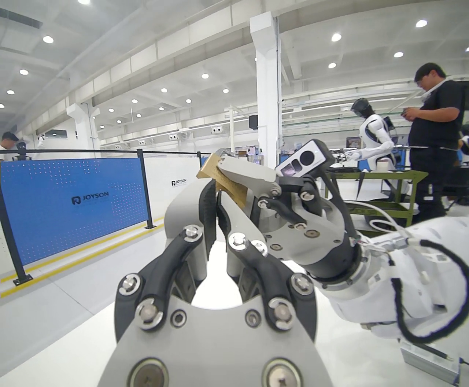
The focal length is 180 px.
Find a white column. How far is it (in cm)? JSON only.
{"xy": [264, 27], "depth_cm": 511.3}
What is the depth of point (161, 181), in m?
2.82
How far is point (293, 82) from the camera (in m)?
7.03
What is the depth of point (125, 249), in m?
1.94
